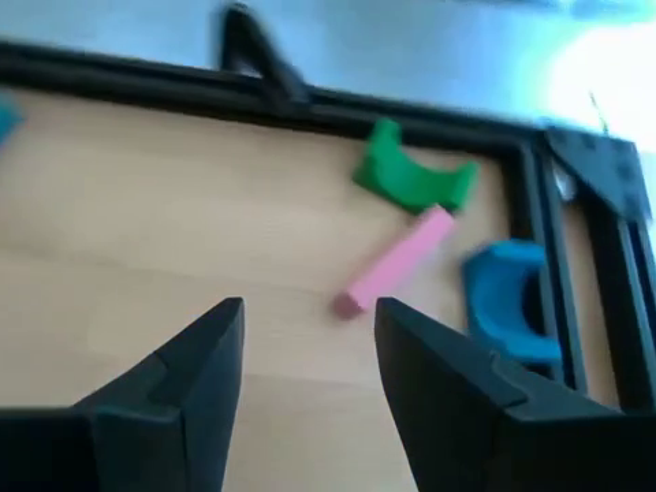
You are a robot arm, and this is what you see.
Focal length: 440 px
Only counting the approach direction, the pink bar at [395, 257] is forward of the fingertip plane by 4.8 inches.
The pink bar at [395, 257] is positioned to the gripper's right.
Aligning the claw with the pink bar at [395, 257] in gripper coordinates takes 2.2 inches right and 1.3 inches down.
